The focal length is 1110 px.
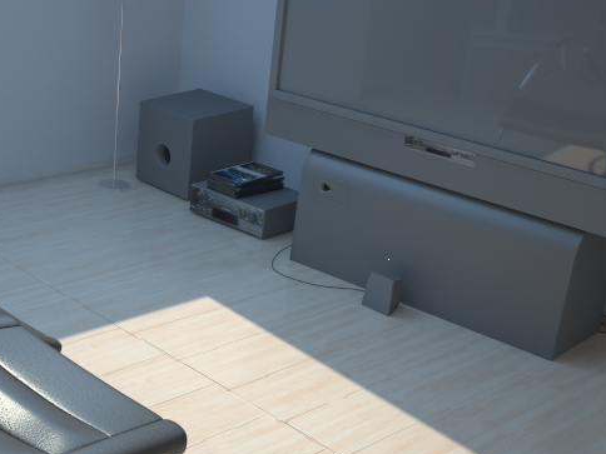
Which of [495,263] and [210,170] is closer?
[495,263]

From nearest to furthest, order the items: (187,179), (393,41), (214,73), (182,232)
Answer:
(393,41)
(182,232)
(187,179)
(214,73)

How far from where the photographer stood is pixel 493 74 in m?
4.06

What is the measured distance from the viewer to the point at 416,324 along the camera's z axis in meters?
4.27

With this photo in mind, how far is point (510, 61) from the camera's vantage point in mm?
4015

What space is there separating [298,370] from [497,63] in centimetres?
131

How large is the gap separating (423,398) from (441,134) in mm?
1060

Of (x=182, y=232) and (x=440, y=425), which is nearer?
(x=440, y=425)

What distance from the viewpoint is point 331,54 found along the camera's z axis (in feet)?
14.7

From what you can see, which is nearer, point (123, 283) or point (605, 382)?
point (605, 382)

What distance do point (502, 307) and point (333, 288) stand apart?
70 cm

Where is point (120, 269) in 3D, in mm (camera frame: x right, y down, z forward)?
(-739, 173, 4459)

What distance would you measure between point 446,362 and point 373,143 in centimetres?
95

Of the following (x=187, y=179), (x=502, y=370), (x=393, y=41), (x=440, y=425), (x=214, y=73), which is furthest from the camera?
(x=214, y=73)

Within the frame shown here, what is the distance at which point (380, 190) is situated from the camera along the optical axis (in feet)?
14.5

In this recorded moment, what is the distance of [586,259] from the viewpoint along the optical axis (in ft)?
13.3

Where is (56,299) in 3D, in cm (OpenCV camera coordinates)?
(-93, 27, 412)

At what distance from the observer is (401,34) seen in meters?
4.27

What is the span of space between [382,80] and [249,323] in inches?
42.5

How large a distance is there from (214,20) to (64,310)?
2.16 m

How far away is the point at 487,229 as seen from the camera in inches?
164

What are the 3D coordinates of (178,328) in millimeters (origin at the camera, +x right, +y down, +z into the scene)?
(-452, 368, 4001)

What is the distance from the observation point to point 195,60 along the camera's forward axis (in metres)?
5.81
